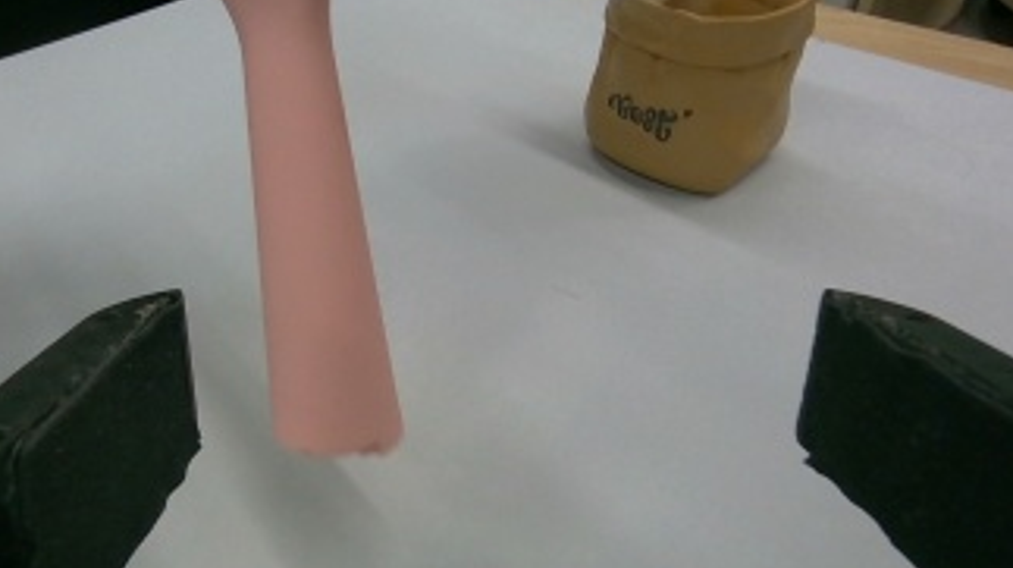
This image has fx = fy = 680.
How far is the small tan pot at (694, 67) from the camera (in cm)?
26.0
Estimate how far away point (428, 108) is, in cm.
36.8
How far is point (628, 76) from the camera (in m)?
0.273
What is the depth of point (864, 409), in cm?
8.4
